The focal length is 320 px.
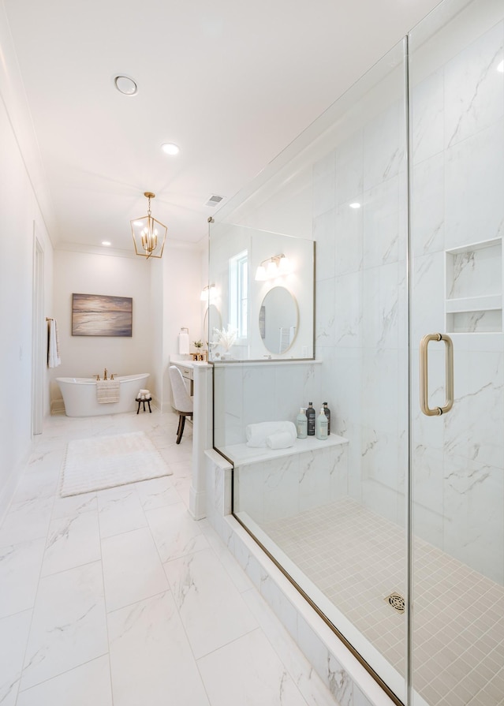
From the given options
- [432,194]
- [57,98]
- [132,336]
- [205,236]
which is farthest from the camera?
[132,336]

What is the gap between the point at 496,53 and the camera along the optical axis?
1193 millimetres

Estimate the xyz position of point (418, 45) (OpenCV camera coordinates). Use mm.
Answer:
(566, -1047, 1105)

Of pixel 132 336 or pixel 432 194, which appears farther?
pixel 132 336

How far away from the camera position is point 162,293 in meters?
5.30

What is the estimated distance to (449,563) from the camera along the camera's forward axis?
116 centimetres

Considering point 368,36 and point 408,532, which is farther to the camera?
point 368,36

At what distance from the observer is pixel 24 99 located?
222 cm

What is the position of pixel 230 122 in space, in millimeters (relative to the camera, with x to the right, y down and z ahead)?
(-162, -1755, 2473)

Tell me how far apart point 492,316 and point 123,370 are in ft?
19.7

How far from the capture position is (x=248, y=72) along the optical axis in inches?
78.7

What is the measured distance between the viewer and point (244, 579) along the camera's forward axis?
1.61 meters

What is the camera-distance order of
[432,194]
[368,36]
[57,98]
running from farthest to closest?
[57,98] > [368,36] > [432,194]

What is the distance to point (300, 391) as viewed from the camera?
2.02m

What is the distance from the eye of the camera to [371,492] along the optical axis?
1610 mm

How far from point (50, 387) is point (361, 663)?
5785mm

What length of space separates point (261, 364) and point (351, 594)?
1279 millimetres

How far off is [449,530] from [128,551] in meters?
1.63

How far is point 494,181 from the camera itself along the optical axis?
1.16 m

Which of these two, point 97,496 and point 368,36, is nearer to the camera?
point 368,36

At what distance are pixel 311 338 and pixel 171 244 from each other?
404cm

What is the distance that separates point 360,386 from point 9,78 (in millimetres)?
2779

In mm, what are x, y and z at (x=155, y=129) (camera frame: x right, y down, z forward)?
(-755, -1752, 2547)
